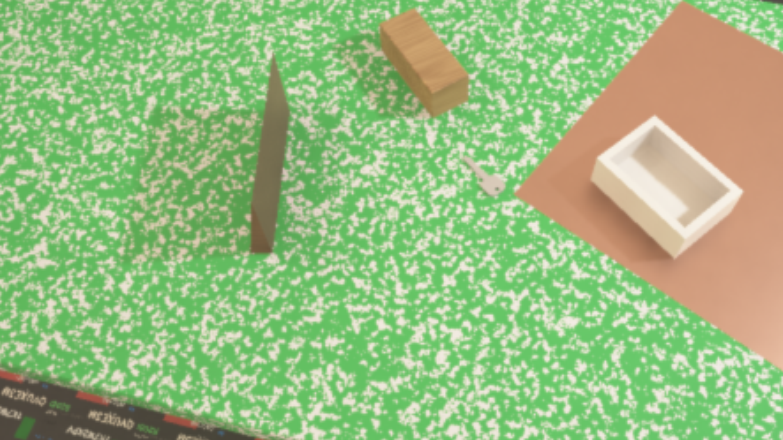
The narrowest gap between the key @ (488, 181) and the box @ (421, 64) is 5.4 centimetres.
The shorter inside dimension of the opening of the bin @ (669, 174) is 5.9 centimetres.
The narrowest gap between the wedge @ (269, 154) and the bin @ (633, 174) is 28.6 centimetres.
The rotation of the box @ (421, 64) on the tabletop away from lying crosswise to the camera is 60 degrees.
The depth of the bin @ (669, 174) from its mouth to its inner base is 2.9 centimetres.
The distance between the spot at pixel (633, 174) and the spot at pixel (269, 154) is 32.8 centimetres.
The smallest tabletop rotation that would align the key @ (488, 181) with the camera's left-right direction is 54 degrees.
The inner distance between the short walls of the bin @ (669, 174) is 9.0 centimetres.
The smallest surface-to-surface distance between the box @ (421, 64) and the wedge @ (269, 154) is 11.4 centimetres.
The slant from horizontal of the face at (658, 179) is 0 degrees.
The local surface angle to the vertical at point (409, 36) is 90 degrees.
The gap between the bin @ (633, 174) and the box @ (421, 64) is 14.5 centimetres.
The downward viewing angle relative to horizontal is 61 degrees.
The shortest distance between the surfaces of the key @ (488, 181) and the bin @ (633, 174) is 8.0 centimetres.
